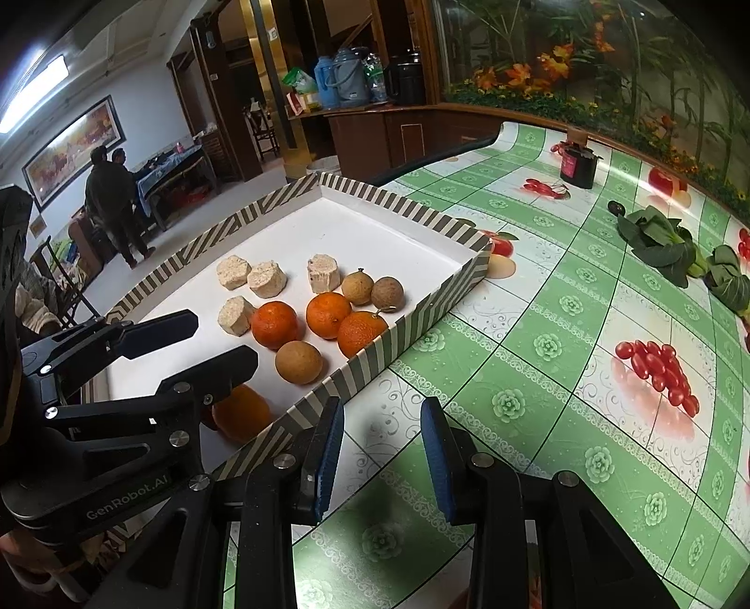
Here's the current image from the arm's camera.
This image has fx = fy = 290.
[request] What depth does the camera see the small tan round fruit located at (298, 360) at? Answer in a sentence.
[reply] The distance from the camera to the small tan round fruit located at (298, 360) comes out to 16.2 cm.
[request] How wide is the small tan round fruit located at (298, 360) from the gripper's point of view? Answer in a sentence.
[reply] A gripper closing on the small tan round fruit located at (298, 360) needs an opening of about 2.8 cm.
[request] Please tell me the depth of the tray as seen from the camera. Answer in a sentence.
[reply] The range from the camera to the tray is 29.6 cm.
